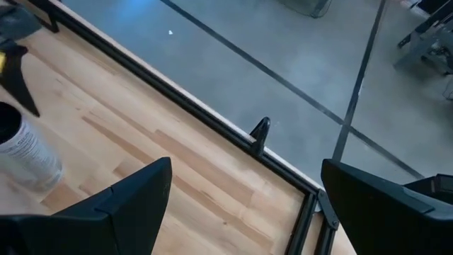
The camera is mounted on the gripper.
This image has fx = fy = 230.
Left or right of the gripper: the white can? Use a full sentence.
Relative to my fingers, the white can is on my left.

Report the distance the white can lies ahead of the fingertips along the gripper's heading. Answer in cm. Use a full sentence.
For the fingertips to be even with the white can, the arm must advance 14.1 cm.

